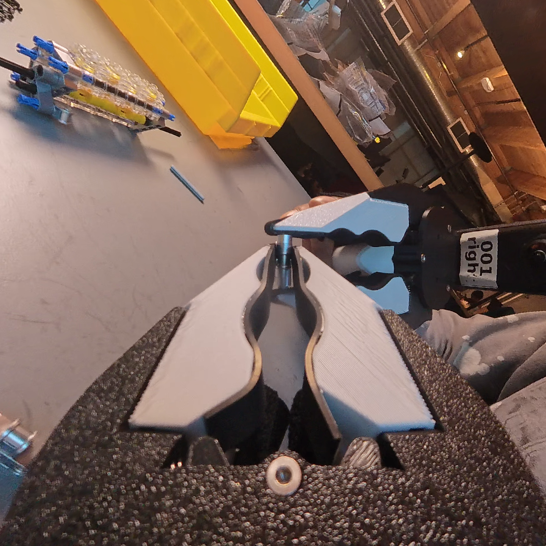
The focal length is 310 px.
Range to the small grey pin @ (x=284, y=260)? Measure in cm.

The camera is 13.8 centimeters from the small grey pin @ (x=284, y=260).

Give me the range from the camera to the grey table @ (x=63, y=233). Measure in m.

0.167 meters.

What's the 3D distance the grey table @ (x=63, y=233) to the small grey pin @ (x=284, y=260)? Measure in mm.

Around 119 millimeters.

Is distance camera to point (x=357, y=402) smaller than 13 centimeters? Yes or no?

yes

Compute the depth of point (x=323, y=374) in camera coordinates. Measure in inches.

2.9 inches from the camera.

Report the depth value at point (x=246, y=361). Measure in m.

0.078 meters.

